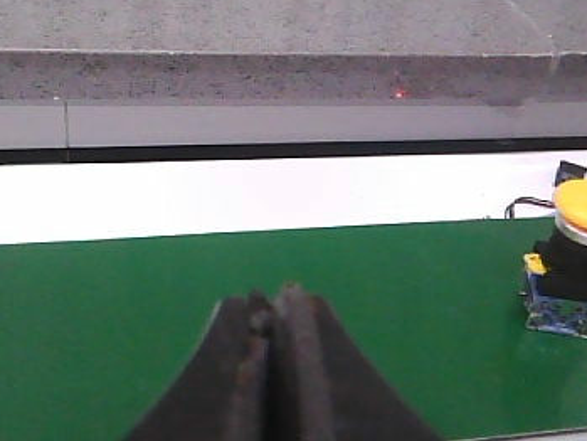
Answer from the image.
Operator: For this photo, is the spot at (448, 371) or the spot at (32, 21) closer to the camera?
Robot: Of the spot at (448, 371) and the spot at (32, 21), the one in front from the camera's view is the spot at (448, 371).
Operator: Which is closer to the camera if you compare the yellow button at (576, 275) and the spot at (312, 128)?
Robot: Between the yellow button at (576, 275) and the spot at (312, 128), the one closer to the camera is the yellow button at (576, 275).
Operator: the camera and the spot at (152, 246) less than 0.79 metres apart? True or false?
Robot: true
